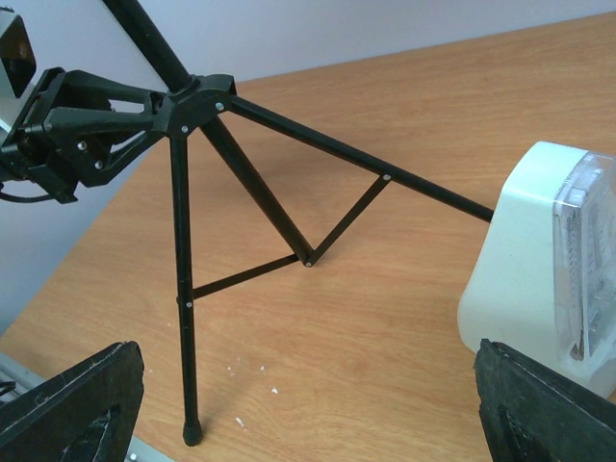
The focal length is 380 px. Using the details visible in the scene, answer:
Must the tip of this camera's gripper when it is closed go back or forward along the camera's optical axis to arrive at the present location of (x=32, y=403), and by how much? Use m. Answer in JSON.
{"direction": "back", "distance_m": 0.033}

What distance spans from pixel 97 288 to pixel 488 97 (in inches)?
26.01

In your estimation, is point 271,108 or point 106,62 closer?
point 271,108

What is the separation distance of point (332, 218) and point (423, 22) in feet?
1.267

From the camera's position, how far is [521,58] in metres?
0.533

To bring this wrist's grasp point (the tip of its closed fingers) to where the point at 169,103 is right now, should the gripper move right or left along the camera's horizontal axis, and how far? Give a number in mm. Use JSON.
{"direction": "left", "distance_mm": 97}

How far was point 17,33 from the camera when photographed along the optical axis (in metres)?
0.252

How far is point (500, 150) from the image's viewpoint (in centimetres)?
44.9

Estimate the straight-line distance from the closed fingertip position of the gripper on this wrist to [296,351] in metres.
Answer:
0.318

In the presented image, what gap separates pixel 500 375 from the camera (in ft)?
0.267

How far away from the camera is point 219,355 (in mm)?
436

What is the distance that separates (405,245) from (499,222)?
0.743ft

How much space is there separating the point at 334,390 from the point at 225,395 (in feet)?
0.406

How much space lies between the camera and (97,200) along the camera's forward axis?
2.746 ft

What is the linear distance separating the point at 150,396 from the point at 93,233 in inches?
16.41

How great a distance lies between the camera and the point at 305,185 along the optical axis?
55.8 centimetres

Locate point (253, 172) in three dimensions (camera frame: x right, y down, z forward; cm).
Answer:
(-4.8, -5.1, 34.9)

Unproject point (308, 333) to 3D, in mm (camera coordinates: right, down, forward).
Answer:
(3, 113, 407)

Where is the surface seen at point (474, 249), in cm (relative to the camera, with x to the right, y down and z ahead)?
(17.4, 2.2, 38.6)

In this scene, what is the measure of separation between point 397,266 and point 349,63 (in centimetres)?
47.8

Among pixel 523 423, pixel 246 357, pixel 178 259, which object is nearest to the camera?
pixel 523 423

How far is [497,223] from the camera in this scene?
0.199 metres

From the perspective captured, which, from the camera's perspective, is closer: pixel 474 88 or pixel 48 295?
pixel 474 88

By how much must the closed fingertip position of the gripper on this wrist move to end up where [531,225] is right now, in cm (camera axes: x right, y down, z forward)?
(10.9, -3.5, 8.7)

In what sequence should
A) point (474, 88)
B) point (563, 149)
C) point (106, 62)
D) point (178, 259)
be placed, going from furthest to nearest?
point (106, 62)
point (474, 88)
point (178, 259)
point (563, 149)

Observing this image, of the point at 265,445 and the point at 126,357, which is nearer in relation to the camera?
the point at 126,357

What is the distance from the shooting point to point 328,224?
1.612 feet
